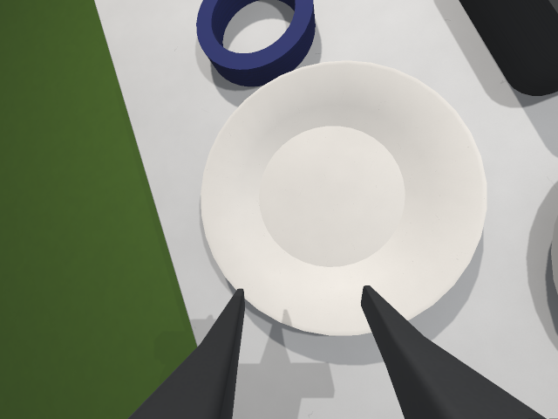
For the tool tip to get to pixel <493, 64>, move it 15.9 centimetres right, 9.0 centimetres up and 14.6 centimetres forward.
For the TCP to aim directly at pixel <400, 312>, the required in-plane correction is 7.2 centimetres right and 6.2 centimetres down.
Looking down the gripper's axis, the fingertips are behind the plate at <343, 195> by 11.5 centimetres.
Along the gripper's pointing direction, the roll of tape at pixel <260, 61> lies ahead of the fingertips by 17.0 centimetres.
